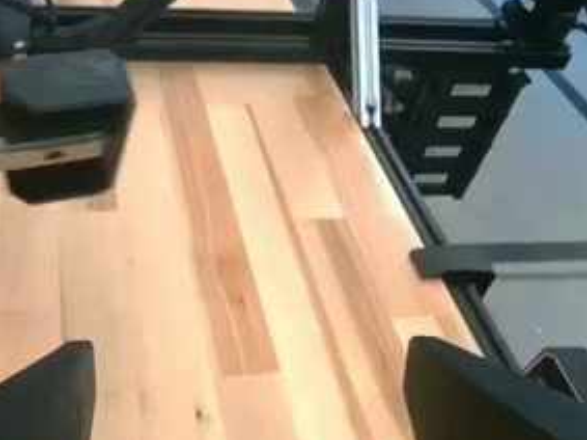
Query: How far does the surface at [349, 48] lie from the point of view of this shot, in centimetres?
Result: approx. 67.4 centimetres
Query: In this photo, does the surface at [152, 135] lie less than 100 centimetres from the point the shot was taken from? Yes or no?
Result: yes
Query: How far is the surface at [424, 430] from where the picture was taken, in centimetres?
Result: approx. 10.2 centimetres
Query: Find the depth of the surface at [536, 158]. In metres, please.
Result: approx. 2.264 metres
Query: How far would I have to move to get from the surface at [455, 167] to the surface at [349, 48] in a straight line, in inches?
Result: approx. 9.5 inches
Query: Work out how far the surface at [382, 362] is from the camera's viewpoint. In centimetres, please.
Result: approx. 44.1 centimetres
